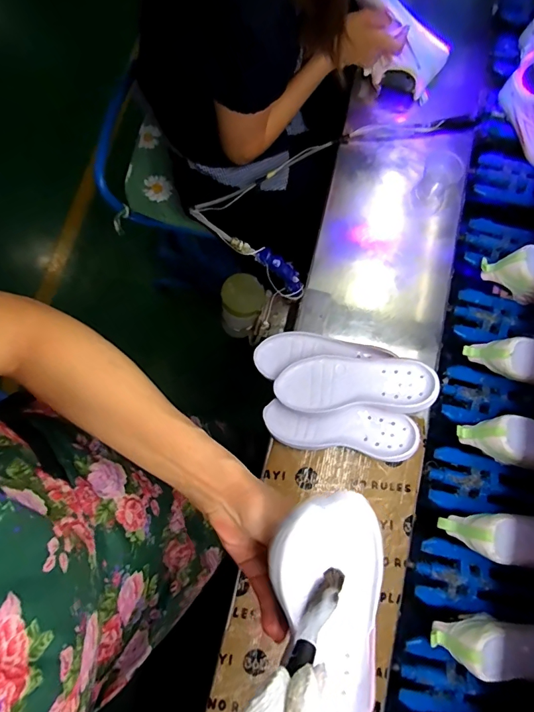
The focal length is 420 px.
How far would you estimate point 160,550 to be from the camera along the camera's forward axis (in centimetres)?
43.4

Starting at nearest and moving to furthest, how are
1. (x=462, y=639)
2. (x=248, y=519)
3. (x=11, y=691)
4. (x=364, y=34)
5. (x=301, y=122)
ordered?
(x=11, y=691)
(x=248, y=519)
(x=462, y=639)
(x=364, y=34)
(x=301, y=122)

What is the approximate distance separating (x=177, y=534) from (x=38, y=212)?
1.67m

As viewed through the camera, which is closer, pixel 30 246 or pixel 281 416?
pixel 281 416

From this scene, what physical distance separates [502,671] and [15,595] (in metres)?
0.62

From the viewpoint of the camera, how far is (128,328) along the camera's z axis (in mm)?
1526

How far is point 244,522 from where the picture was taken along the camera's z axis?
347 mm

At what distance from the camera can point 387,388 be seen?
598 mm

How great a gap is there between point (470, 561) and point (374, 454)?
232 millimetres

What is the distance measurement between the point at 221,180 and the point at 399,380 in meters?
0.50

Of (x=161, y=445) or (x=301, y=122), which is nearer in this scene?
(x=161, y=445)

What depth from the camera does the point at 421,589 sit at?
62.9 cm

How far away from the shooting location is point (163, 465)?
363 millimetres

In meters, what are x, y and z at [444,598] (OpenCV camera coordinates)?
(0.268, 0.366, 0.625)

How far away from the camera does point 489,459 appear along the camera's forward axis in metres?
0.67

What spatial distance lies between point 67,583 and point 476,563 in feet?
2.01

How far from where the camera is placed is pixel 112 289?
143.5 centimetres

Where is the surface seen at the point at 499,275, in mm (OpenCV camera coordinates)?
(378, -132, 662)

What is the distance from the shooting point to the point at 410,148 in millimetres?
756

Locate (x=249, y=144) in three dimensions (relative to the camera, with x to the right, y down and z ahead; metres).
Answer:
(-0.028, -0.347, 0.687)

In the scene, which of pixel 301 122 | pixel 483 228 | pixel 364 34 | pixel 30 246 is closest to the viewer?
pixel 364 34

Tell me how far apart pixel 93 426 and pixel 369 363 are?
0.39 m

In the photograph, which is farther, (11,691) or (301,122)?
(301,122)
